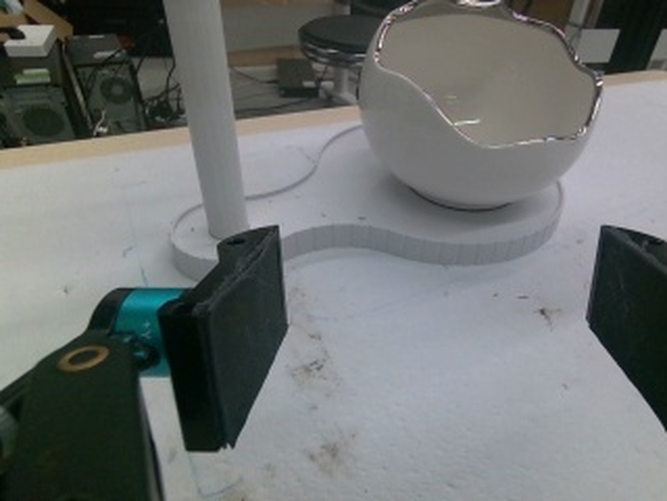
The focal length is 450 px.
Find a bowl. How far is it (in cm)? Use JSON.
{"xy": [478, 115], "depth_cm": 31.1}
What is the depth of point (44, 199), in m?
0.268
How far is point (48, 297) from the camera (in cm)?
21.0
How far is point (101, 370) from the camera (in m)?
0.061
